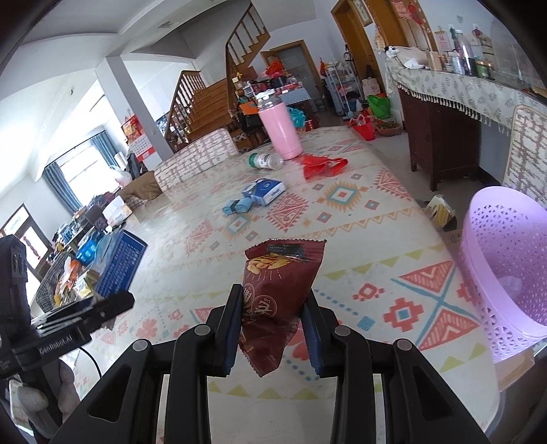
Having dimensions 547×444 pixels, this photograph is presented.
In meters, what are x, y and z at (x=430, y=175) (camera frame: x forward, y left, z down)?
(1.169, -1.185, -0.447)

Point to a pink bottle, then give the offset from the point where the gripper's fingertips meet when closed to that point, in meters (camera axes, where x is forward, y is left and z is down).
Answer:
[279,132], offset (0.332, -0.021, -0.286)

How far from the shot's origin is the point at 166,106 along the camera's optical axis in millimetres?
4354

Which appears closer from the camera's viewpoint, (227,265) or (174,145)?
(227,265)

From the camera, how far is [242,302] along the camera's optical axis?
0.356 feet

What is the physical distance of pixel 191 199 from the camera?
59.3cm

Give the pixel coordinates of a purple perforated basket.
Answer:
[506,270]

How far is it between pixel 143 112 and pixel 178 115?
4.079ft

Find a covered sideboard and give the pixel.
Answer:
[472,92]

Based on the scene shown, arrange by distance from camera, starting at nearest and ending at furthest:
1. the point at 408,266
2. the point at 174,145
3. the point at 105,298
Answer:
the point at 105,298 < the point at 408,266 < the point at 174,145

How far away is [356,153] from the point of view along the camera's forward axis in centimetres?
40.2

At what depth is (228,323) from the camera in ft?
0.275

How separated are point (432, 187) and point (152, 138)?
10.896 feet

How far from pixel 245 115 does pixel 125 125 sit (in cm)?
175.7

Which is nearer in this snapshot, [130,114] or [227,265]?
[227,265]

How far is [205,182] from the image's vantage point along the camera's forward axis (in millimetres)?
659

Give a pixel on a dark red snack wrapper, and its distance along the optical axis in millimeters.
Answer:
(277, 290), 103 millimeters

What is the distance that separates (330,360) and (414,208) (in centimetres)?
25.0

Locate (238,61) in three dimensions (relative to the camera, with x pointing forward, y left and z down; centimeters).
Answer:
(351.5, 72.3, -398.1)

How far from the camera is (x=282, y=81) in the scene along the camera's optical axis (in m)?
2.554

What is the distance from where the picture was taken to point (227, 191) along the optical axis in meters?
0.515

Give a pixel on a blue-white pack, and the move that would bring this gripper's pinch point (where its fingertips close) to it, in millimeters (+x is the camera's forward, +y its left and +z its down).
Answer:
(265,191), offset (238, 9, -115)
